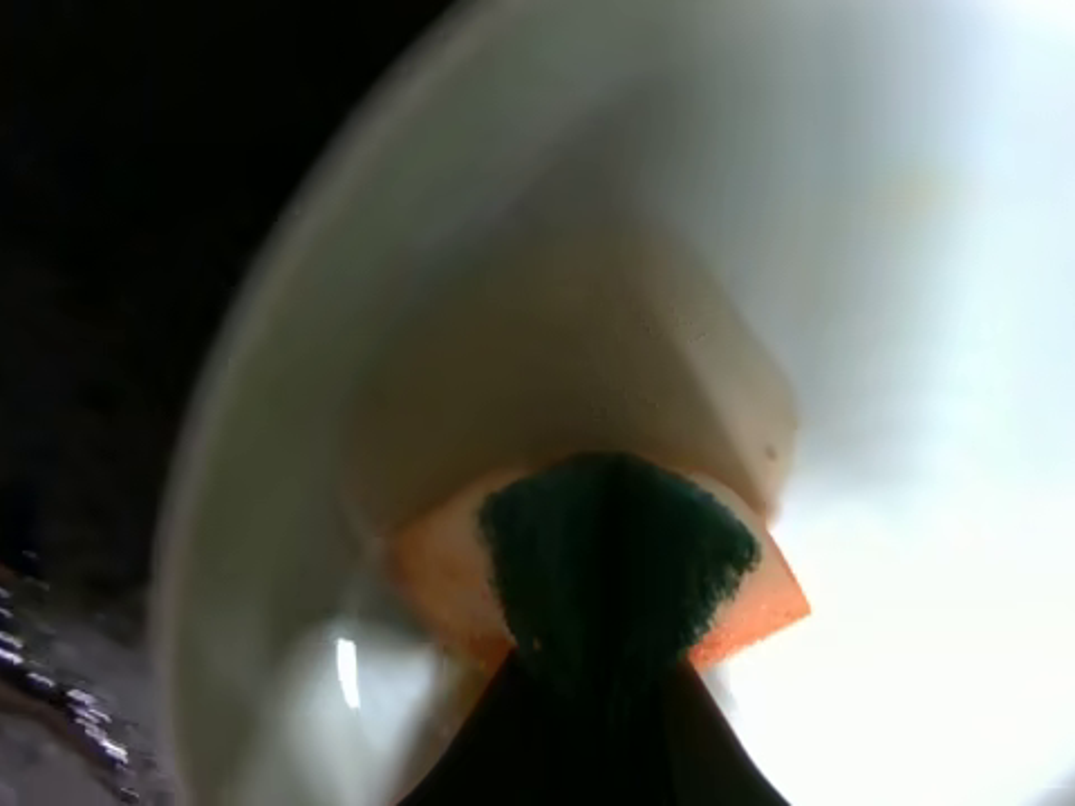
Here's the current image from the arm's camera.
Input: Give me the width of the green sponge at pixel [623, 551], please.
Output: The real width of the green sponge at pixel [623, 551] is roughly 3 cm.
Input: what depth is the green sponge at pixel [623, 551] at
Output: The green sponge at pixel [623, 551] appears at a camera distance of 9 cm.
